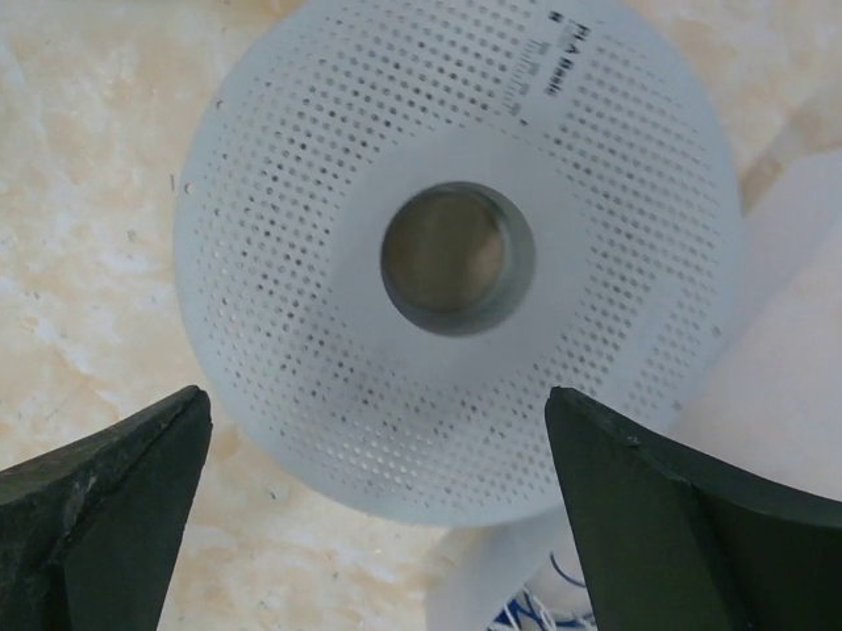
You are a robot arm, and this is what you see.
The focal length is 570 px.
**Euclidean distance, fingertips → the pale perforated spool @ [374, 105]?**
10.1 centimetres.

